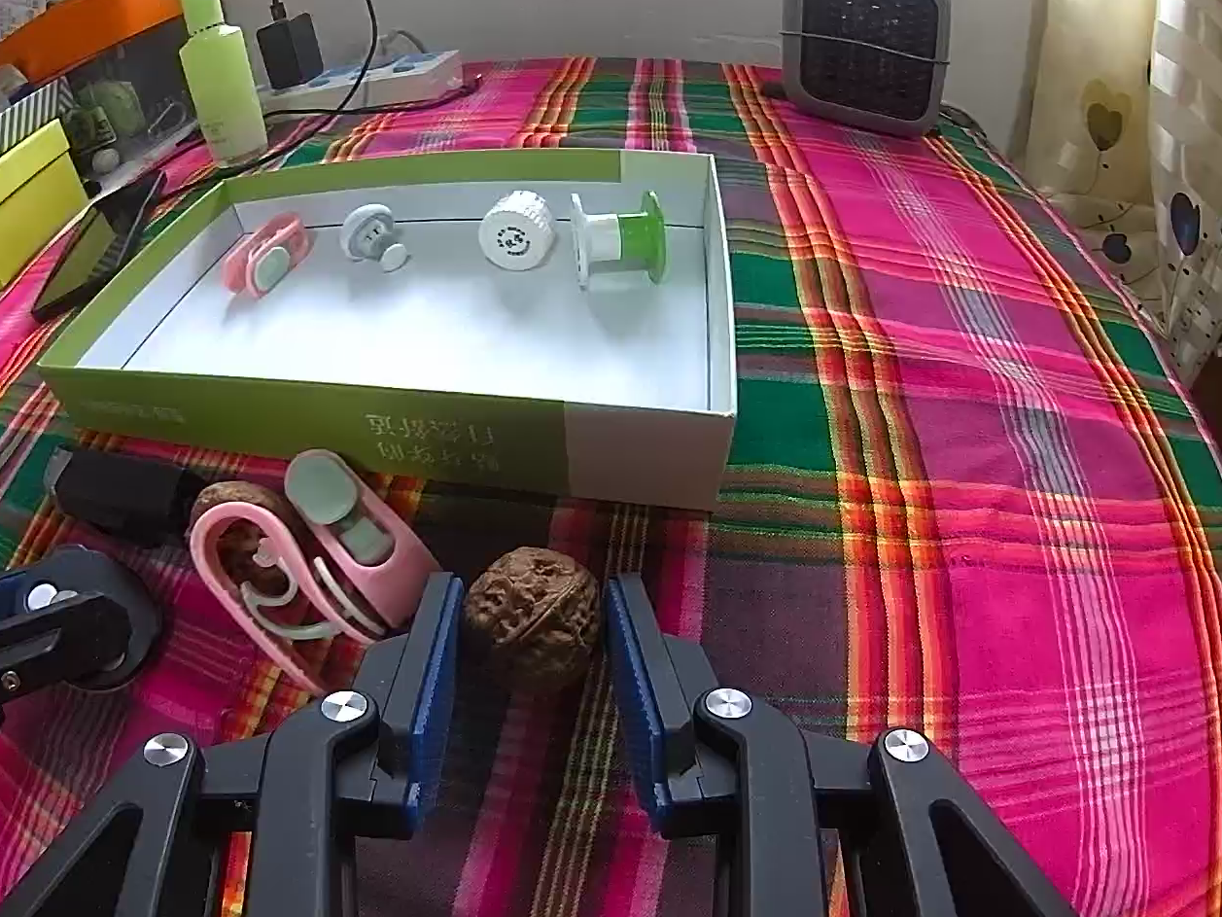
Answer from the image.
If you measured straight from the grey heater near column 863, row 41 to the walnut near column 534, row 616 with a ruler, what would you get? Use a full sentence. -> The vector from the grey heater near column 863, row 41 to the walnut near column 534, row 616 has a length of 40.4 centimeters.
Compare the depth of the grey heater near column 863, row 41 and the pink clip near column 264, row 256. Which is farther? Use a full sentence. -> Between the grey heater near column 863, row 41 and the pink clip near column 264, row 256, the greater distance from the camera belongs to the grey heater.
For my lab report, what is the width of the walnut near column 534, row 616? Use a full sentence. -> Edge to edge, the walnut near column 534, row 616 spans 2.7 centimeters.
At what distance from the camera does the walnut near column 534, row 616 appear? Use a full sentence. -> From the viewpoint of this photo, the walnut near column 534, row 616 is 10.9 centimeters away.
